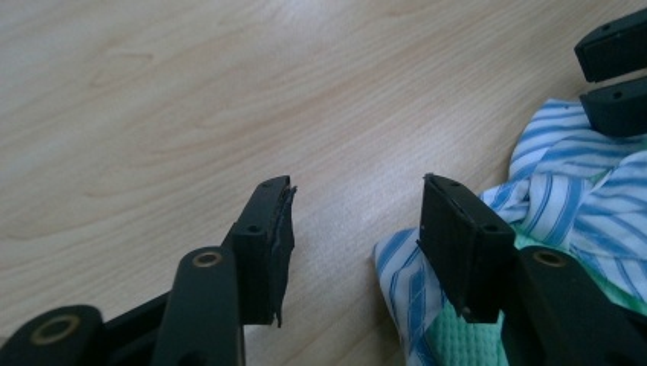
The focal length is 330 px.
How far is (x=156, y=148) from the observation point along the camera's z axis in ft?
0.476

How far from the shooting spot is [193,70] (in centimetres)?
16.1

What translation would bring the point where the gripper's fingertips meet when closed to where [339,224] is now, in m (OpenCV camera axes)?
(-0.003, 0.010, 0.022)

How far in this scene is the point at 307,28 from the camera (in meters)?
0.174

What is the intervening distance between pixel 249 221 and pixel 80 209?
0.101 m

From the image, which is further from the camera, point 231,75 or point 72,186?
point 231,75

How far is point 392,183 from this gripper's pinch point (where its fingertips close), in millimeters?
36

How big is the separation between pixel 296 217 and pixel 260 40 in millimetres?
96

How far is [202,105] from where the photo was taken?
6.06 inches

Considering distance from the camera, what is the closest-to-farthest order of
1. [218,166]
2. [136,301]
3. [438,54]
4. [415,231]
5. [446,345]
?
[446,345] < [415,231] < [136,301] < [218,166] < [438,54]

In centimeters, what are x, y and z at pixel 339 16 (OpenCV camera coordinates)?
(0.8, -9.0, 17.8)

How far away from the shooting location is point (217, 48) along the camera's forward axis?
0.167 metres

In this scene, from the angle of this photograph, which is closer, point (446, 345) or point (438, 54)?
point (446, 345)

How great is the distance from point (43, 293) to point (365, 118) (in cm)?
14.6

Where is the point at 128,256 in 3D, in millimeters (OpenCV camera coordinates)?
(-76, 29, 128)

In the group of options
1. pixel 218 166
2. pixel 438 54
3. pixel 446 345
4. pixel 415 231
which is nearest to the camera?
pixel 446 345

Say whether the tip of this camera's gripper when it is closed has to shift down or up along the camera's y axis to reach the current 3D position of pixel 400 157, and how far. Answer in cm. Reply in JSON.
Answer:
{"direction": "up", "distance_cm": 1.9}

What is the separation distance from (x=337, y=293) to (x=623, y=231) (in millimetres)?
97

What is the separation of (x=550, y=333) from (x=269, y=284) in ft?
0.173

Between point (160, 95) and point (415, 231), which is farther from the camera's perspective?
point (160, 95)

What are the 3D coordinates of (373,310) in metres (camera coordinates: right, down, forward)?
(0.018, 0.047, 0.123)

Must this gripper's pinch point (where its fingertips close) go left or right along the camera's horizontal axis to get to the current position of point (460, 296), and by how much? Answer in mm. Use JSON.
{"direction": "right", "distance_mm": 21}

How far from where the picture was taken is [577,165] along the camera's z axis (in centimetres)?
12.8

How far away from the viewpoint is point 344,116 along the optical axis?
0.154 m

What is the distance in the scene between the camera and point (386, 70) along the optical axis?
0.165m

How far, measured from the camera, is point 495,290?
0.071 metres
